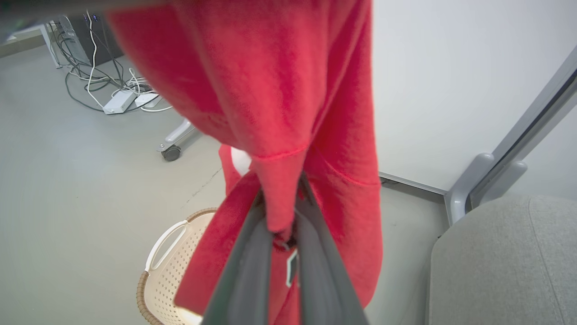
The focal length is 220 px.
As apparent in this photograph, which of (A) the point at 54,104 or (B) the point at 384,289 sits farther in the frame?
(A) the point at 54,104

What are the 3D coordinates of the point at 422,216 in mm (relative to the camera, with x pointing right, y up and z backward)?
(426, -175, -681)

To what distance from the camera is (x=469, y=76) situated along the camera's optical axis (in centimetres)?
45.2

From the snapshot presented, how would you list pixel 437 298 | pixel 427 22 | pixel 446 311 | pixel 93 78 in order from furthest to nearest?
1. pixel 93 78
2. pixel 427 22
3. pixel 437 298
4. pixel 446 311

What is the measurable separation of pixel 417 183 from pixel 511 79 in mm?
353

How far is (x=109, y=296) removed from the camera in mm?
491

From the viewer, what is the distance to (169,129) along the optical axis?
958 mm

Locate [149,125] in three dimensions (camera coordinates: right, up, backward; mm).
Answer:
(-616, 158, -978)

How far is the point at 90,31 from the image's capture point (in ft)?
4.263

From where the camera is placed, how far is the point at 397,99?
54.1cm

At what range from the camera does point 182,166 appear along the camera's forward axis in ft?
2.629

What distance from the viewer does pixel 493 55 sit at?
0.412m

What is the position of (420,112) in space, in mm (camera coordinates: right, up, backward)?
(332, 120, -540)

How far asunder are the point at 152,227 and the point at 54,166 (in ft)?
1.730

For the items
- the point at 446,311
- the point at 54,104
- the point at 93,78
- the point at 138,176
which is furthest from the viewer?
the point at 93,78

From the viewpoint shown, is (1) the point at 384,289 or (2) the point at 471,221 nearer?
(2) the point at 471,221

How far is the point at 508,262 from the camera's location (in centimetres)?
27.3

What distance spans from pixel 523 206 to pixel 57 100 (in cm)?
181.3

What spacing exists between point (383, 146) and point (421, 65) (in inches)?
9.30

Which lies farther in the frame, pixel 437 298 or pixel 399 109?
pixel 399 109

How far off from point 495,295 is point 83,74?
2.024 metres

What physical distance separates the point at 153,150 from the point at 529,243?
40.70 inches

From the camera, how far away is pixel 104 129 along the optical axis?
3.097 ft
